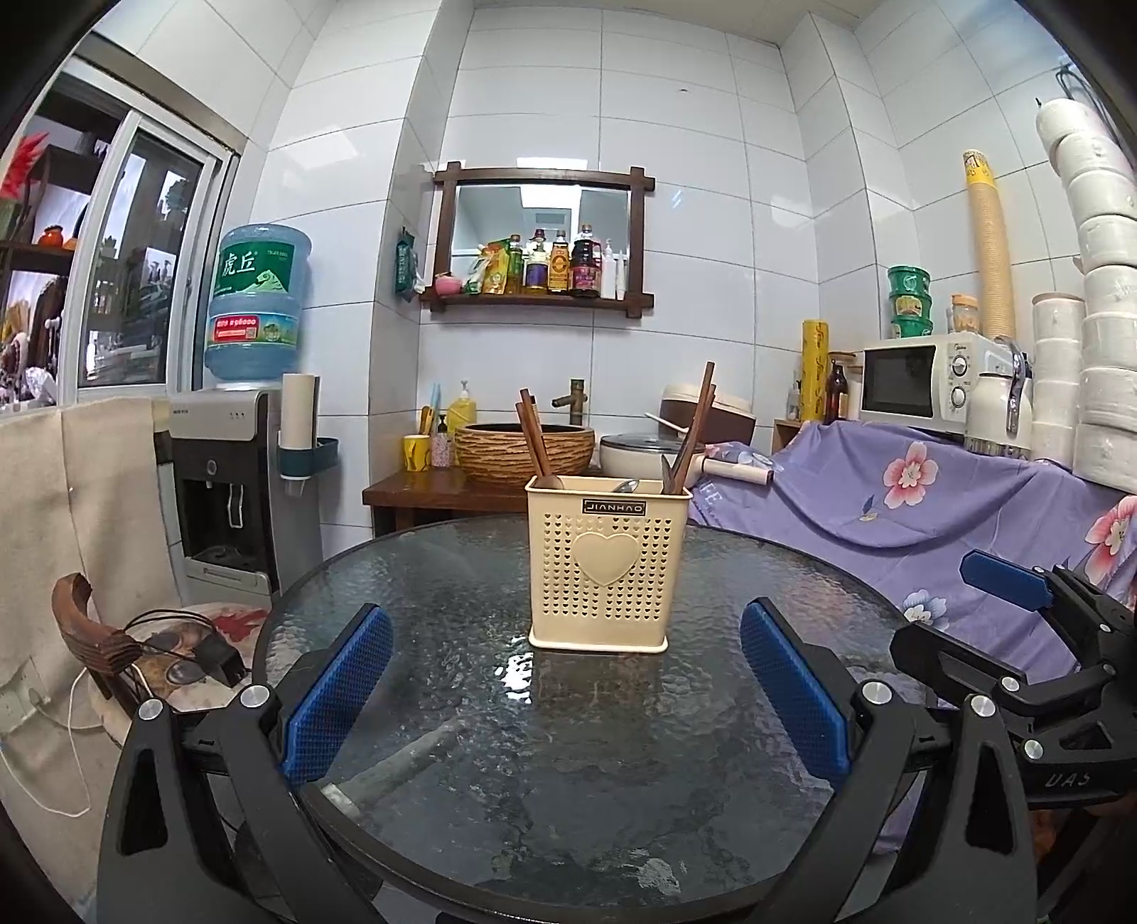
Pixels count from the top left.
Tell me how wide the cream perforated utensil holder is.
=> 13.2 cm
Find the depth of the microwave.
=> 84.6 cm
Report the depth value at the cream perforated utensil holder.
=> 37.5 cm
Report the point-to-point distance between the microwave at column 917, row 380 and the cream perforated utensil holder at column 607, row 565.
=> 104.6 cm
